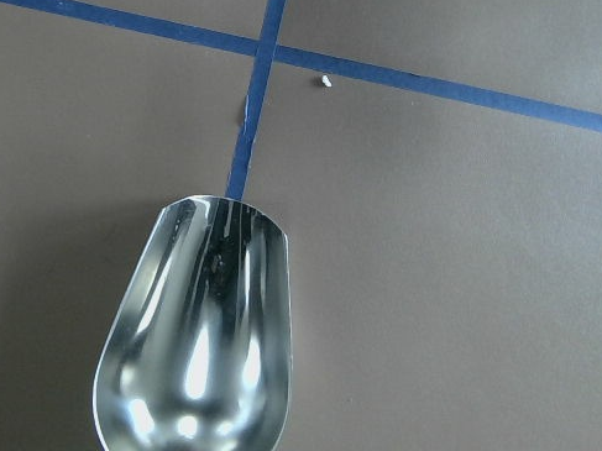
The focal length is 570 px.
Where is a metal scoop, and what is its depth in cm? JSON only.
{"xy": [194, 367], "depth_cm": 30.0}
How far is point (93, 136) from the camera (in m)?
0.332
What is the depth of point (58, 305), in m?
0.325
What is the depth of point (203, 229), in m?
0.315
